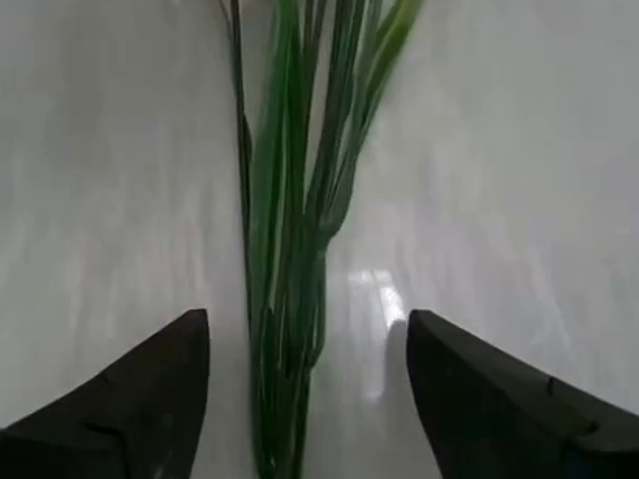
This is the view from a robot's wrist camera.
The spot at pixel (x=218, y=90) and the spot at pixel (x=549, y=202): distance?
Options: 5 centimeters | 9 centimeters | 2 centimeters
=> 9 centimeters
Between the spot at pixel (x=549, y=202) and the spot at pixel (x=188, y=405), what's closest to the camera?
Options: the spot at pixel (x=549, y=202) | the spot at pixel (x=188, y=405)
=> the spot at pixel (x=188, y=405)
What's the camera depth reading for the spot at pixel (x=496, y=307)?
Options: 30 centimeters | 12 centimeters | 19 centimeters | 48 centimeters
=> 12 centimeters
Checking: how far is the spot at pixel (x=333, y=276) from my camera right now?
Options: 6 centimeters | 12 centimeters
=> 12 centimeters
